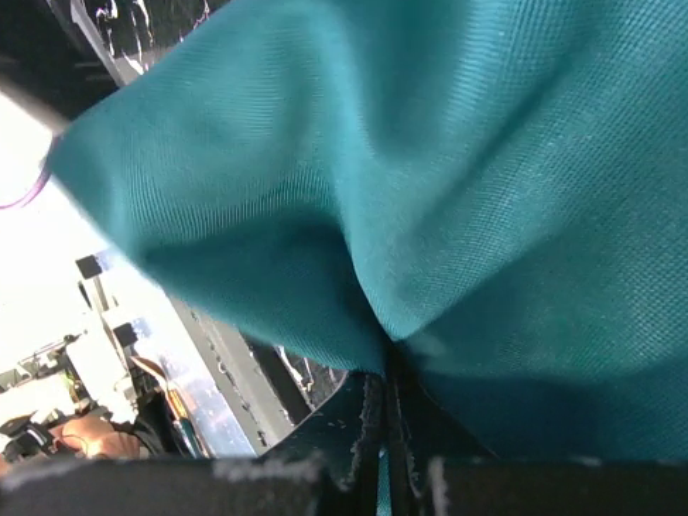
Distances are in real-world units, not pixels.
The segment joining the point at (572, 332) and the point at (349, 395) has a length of four centimetres.
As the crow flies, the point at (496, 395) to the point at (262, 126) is six centimetres.
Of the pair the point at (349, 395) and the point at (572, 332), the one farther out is the point at (349, 395).
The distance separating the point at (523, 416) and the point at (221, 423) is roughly forty-one centimetres.
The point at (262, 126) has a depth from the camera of nine centimetres.
